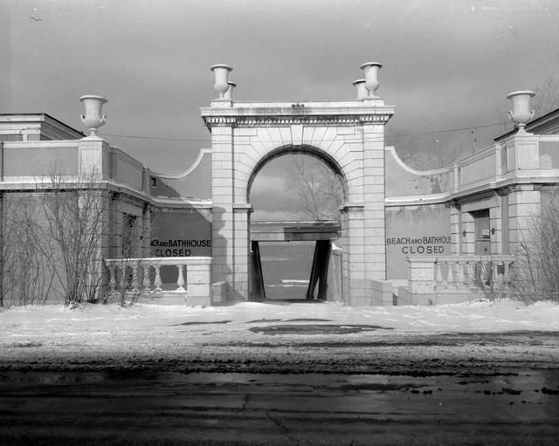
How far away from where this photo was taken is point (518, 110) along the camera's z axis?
15.4 m

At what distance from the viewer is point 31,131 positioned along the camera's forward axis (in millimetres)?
19125

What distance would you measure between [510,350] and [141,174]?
46.6ft

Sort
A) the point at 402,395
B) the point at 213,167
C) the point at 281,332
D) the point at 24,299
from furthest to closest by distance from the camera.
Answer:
the point at 213,167 > the point at 24,299 > the point at 281,332 > the point at 402,395

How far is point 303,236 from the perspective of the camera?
89.7ft

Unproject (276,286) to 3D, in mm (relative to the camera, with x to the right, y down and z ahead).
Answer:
(-376, 7846, 63875)

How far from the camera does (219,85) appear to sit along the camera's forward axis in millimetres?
18797

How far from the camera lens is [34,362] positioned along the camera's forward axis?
6973 mm

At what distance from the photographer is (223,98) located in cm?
1903

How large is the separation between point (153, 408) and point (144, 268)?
32.6 ft

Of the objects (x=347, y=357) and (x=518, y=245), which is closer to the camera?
(x=347, y=357)

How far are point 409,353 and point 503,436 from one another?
2981 mm

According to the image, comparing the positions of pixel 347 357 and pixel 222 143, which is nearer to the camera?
pixel 347 357

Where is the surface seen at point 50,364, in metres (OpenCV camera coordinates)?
(-3.04, 1.88, 6.88)

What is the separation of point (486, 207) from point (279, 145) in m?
7.49

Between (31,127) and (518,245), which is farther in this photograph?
(31,127)

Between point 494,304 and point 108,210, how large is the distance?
1050 centimetres

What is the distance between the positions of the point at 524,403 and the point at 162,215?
57.0 ft

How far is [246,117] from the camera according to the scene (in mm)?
18891

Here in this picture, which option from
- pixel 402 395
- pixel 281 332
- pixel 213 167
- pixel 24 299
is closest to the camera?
pixel 402 395

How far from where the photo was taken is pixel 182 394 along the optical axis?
5617mm

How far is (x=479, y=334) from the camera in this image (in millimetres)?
9023

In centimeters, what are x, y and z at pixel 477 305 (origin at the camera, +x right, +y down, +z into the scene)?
(521, 216, 1366)
